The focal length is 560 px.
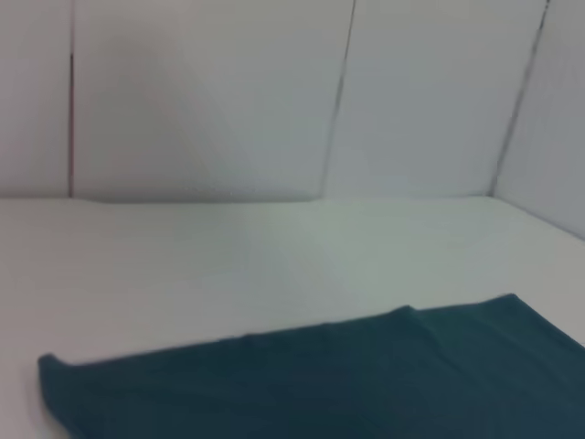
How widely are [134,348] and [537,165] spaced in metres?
0.796

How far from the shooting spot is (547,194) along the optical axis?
98.2 centimetres

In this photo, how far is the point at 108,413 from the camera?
1.328 ft

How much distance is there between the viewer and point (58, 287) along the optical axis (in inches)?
22.06

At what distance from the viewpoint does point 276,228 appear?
78.3 cm

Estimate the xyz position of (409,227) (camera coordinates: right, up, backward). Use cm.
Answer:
(18.7, -0.6, -86.0)

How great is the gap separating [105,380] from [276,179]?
51.3 centimetres

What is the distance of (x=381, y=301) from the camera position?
62.6cm

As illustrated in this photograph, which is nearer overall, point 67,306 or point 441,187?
point 67,306

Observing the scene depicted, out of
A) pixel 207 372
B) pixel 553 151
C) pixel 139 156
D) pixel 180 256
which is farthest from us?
pixel 553 151

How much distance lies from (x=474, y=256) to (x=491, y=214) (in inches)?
8.44

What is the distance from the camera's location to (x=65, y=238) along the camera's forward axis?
2.186 feet

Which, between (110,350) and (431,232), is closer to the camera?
(110,350)

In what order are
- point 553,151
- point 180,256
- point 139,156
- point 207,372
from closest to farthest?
point 207,372 < point 180,256 < point 139,156 < point 553,151

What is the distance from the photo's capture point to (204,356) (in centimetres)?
48.6

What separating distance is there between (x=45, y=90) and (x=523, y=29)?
2.522ft

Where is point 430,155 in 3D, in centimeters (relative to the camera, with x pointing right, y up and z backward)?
(25.2, 12.1, -98.9)

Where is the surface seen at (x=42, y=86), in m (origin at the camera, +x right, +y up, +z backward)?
(-0.313, 0.175, -0.720)

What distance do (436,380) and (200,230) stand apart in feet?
1.217

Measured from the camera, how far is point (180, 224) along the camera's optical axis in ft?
2.455

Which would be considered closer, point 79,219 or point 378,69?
point 79,219

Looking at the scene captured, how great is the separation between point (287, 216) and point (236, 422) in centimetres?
44.6

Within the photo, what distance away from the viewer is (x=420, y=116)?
37.39 inches
